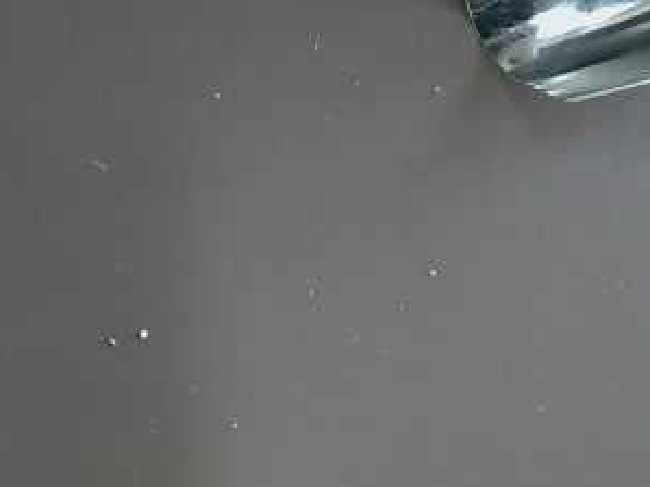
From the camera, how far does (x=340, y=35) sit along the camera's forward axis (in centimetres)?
34.2

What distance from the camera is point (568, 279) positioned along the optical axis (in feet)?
1.160

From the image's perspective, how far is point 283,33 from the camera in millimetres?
341

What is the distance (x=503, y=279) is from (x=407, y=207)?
0.042 metres

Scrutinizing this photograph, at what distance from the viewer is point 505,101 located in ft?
1.134

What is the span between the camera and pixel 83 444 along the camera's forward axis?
0.358 metres

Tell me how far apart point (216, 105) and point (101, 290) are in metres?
0.076

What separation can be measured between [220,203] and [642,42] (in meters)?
0.150

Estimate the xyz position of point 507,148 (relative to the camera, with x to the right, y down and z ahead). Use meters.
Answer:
(0.063, -0.033, 0.348)

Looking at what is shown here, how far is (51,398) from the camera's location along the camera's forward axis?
0.356 meters

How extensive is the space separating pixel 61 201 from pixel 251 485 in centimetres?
12.0

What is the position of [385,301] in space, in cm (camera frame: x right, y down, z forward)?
(2.1, 2.0, 35.3)

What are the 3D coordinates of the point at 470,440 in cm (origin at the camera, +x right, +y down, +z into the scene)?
(5.2, 7.0, 36.0)

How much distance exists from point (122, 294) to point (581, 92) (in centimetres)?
17.2

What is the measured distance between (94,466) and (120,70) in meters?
0.139

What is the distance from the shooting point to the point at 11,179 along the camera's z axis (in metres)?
0.346

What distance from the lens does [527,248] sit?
0.352 metres

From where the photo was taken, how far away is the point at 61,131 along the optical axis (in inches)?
13.56
